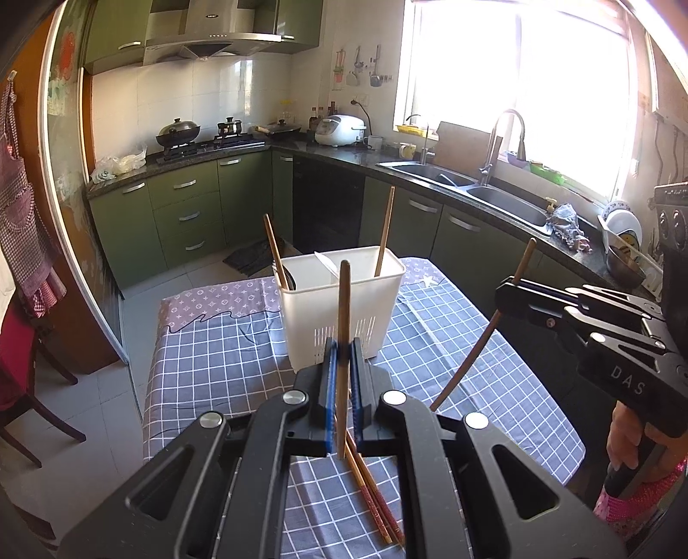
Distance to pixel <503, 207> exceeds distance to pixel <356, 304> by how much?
Pixel <503, 207> sits 75.1 cm further back.
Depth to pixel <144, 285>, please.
Maybe 146.7 cm.
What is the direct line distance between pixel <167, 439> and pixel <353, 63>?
Around 218.2 cm, point to point.
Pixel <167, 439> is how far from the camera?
Looks like 24.2 cm.
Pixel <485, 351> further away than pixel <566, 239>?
No
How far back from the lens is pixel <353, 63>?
Approximately 144.6 cm.
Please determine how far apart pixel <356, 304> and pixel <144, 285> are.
Just about 181.3 cm.
